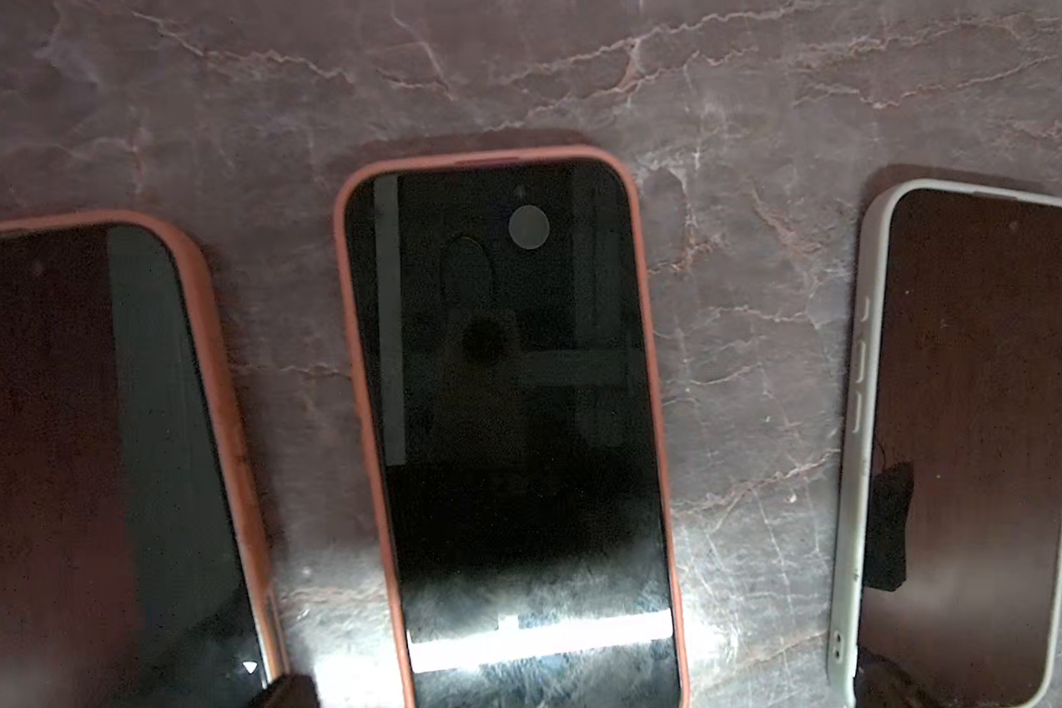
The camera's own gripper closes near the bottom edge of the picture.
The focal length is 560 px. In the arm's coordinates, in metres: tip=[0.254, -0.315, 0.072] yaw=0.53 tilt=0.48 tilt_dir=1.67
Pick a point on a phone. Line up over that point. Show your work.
Phone: at (490, 248)
Where the gripper would land: (543, 576)
Gap right in the image ≈ -0.013 m
Gap up in the image ≈ 0.079 m
Image right, in the arm's axes = (cos(yaw), sin(yaw)) = (cos(0.53), sin(0.53)) = (0.863, 0.506)
Image up, in the arm's axes = (-sin(yaw), cos(yaw)) = (-0.506, 0.863)
Move = gap right · image right + gap up · image up = -0.013 · (0.863, 0.506) + 0.079 · (-0.506, 0.863) = (-0.051, 0.062) m
Target = tip + move = (0.254, -0.315) + (-0.051, 0.062) = (0.203, -0.253) m
Distance to move = √((-0.051)² + 0.062²) = 0.080 m
Lined up before moving (within 0.02 m)? 0.080 ≥ 0.02, so no
